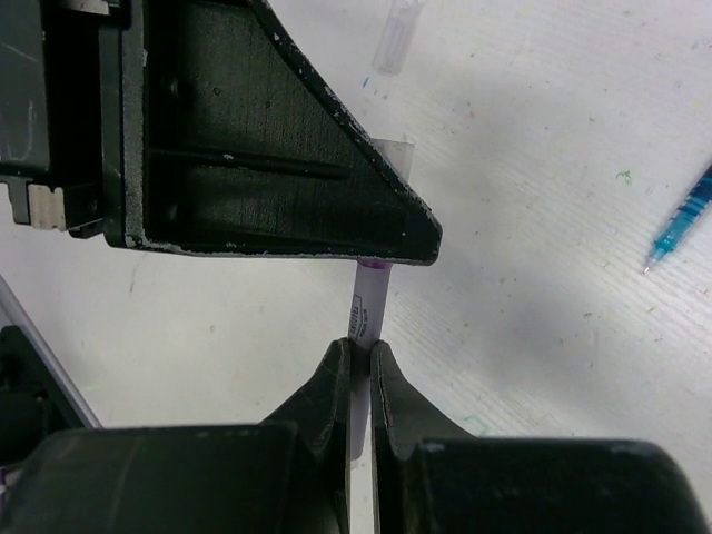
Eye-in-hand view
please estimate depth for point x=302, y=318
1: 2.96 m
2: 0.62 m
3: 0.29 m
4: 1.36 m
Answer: 3: 0.29 m
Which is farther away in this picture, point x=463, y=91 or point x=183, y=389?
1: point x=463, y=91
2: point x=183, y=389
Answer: 2: point x=183, y=389
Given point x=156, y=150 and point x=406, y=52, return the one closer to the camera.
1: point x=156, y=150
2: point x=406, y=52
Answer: 1: point x=156, y=150
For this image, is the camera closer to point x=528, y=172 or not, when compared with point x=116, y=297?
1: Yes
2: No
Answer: 1: Yes
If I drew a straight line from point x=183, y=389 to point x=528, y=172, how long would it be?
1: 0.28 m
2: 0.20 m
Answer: 1: 0.28 m
